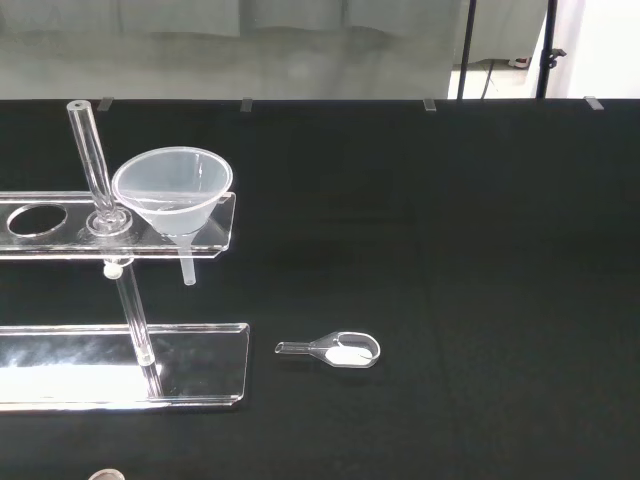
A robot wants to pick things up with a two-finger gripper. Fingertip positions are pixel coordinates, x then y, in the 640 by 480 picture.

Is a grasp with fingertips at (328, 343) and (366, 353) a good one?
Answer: No

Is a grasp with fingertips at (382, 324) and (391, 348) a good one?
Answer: No

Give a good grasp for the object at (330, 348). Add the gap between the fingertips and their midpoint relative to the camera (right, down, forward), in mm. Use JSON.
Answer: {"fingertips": [[339, 371], [356, 327]], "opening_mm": 61, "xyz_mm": [26, 110, 624]}

